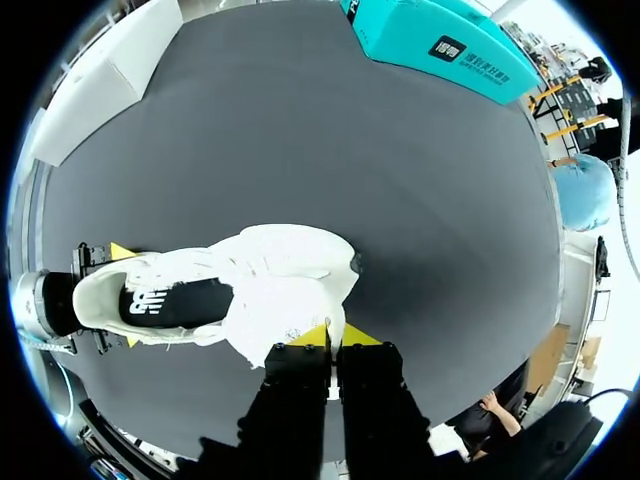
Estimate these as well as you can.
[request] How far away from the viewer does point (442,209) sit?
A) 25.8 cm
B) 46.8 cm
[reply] A) 25.8 cm
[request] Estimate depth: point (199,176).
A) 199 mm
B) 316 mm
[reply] A) 199 mm
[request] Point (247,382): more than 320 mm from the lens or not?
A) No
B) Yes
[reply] A) No
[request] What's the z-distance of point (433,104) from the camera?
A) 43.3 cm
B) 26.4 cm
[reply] B) 26.4 cm
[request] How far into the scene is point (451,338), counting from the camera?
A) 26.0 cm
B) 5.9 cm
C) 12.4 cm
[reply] A) 26.0 cm
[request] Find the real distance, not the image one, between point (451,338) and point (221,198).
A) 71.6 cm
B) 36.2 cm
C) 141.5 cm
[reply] B) 36.2 cm
